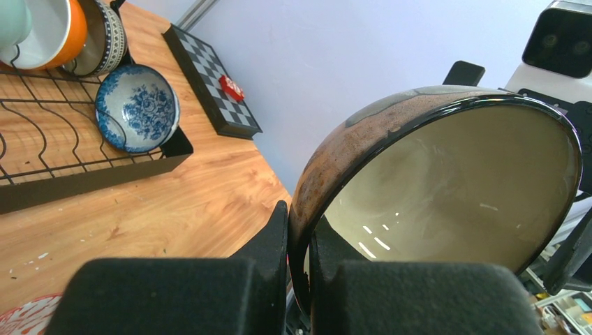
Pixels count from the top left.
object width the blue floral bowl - 112 mm.
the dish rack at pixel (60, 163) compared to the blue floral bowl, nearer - The dish rack.
